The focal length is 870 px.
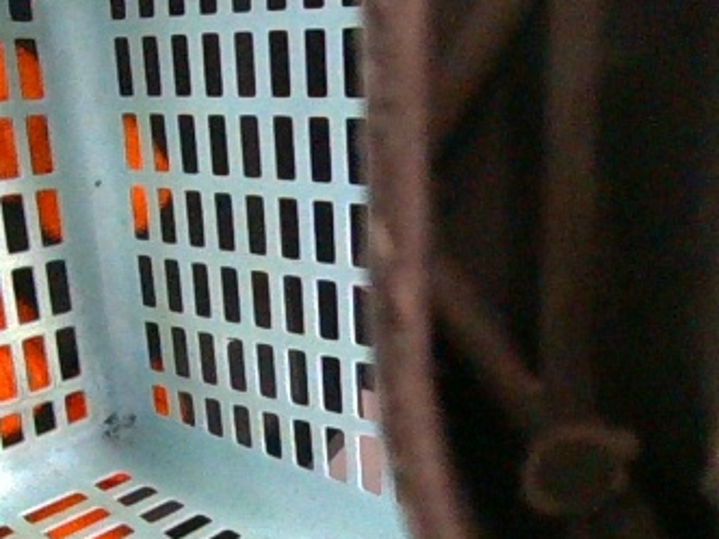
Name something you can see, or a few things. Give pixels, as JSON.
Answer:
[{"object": "brown ribbed handle", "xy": [579, 217]}]

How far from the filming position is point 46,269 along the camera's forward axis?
32.8 cm

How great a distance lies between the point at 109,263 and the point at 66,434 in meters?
0.070

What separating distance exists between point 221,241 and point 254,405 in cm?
6.0

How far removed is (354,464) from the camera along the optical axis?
0.293 m

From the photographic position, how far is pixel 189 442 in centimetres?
33.8

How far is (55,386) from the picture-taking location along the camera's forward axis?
0.339 meters

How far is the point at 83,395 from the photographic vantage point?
0.347 meters

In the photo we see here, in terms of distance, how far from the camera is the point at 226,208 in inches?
11.93

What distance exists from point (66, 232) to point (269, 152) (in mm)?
94

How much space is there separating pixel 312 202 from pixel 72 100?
4.08 inches

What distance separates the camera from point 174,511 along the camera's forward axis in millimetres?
322

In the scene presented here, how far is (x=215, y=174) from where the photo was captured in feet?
0.993

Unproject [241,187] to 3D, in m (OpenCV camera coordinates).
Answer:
(-0.039, -0.027, 0.297)

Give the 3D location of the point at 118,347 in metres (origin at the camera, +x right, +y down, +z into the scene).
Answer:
(-0.095, 0.031, 0.349)
